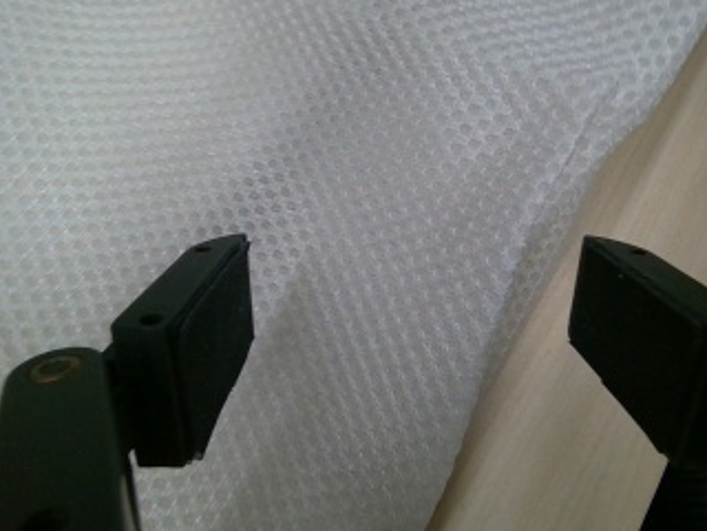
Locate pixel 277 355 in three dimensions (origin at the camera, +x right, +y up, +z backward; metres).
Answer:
(-0.020, -0.024, -0.129)

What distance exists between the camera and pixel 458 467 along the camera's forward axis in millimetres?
124

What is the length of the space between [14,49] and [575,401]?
0.614 ft

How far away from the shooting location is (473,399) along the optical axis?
12.7 cm

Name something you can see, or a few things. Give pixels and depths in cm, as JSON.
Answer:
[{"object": "cloth", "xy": [299, 133], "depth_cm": 14.1}]

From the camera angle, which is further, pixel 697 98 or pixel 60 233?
pixel 697 98

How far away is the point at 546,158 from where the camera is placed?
0.141m

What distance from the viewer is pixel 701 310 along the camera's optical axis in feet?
0.220

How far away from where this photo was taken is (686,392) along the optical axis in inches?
2.61

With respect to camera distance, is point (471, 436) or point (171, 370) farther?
point (471, 436)

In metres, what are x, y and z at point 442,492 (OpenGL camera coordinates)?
(0.023, -0.058, -0.122)

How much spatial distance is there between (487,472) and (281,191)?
0.095m

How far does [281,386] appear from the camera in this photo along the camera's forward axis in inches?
4.98

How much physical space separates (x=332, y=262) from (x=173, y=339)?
6.7cm

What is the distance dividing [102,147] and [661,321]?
14.2 cm

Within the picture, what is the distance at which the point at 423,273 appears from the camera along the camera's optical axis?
13.1cm

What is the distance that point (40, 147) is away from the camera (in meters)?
0.136

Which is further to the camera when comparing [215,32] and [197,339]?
[215,32]
